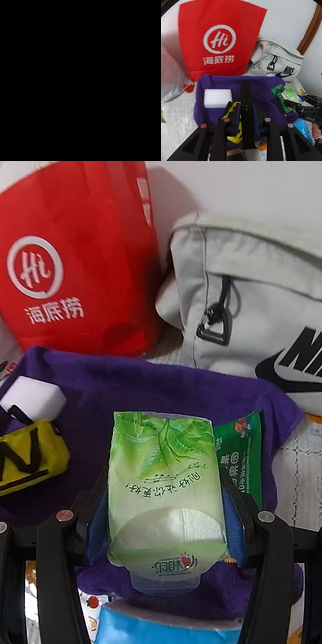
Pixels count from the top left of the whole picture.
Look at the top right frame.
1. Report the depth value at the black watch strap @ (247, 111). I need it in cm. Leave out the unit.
11.5
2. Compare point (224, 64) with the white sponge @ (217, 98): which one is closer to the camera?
white sponge @ (217, 98)
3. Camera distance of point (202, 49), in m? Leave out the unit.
0.175
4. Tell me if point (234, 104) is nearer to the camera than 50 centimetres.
Yes
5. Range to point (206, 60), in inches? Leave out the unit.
8.1
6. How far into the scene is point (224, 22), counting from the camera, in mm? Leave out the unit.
139
